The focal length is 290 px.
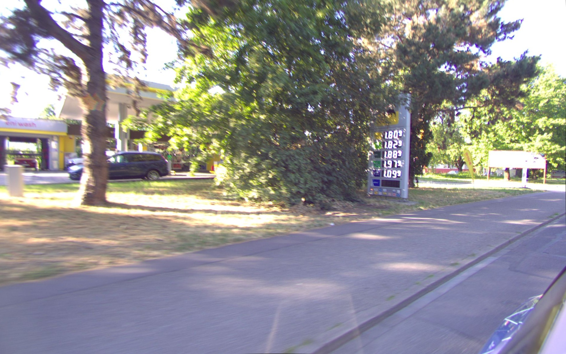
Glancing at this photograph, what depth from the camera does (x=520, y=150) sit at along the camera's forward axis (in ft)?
94.2

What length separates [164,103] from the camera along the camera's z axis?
952cm

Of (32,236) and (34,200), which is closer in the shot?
(32,236)

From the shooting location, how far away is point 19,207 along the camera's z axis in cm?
713

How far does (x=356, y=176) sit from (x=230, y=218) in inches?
267

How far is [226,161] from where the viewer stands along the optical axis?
34.1 feet

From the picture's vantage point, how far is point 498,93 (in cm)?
1347

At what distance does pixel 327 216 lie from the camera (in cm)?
788

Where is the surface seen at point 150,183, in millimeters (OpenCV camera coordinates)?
(-5768, 405, 13126)

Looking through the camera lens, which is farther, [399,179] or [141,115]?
[399,179]

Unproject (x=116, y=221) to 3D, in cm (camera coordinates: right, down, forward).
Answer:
(-361, 103, 650)

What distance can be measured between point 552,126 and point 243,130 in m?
35.2

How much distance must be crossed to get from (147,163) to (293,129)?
29.4 ft

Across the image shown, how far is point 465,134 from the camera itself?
3691 centimetres

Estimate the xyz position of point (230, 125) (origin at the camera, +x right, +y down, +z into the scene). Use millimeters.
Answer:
(-1431, -1377, 8691)

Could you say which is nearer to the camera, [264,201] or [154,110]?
[154,110]

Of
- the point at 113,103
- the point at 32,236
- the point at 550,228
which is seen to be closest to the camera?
the point at 32,236

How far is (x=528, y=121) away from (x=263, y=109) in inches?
1258

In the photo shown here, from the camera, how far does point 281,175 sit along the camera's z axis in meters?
9.31

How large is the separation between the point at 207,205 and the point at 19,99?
6637mm

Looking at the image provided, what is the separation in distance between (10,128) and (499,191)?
34178 mm

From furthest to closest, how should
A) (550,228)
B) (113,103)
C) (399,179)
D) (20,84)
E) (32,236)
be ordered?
1. (113,103)
2. (399,179)
3. (20,84)
4. (550,228)
5. (32,236)

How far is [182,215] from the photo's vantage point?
24.6 ft
